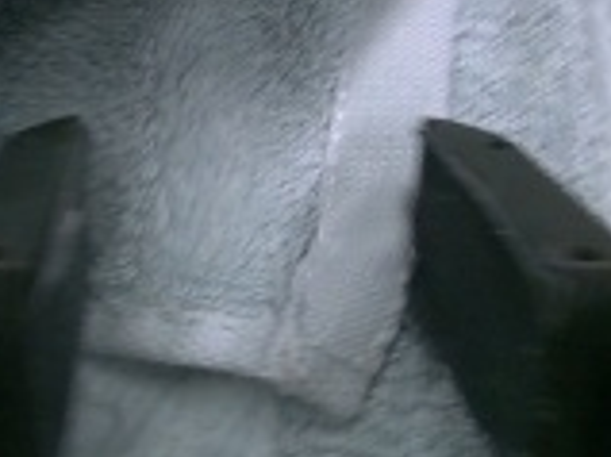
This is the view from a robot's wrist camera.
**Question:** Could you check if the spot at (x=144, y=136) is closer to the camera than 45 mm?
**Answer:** no

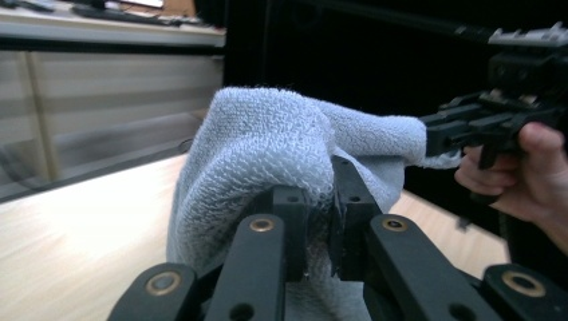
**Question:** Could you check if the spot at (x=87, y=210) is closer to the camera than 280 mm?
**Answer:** no

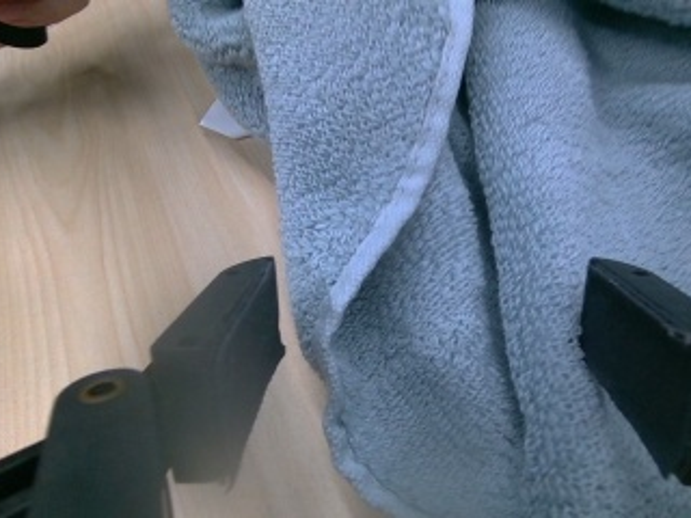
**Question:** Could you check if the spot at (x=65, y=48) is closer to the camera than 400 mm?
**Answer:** yes

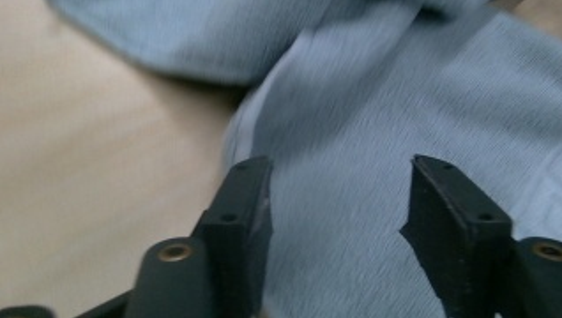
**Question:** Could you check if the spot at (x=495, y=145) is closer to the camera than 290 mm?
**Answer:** yes

